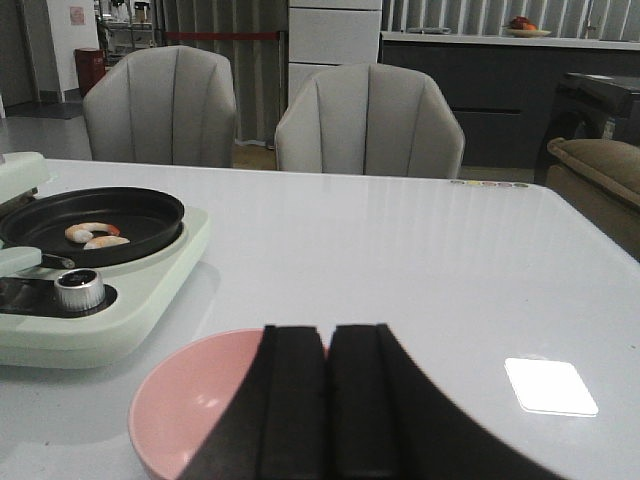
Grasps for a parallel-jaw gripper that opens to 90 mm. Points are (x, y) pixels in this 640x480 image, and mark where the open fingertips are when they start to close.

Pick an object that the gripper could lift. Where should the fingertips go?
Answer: [[37, 304], [119, 289]]

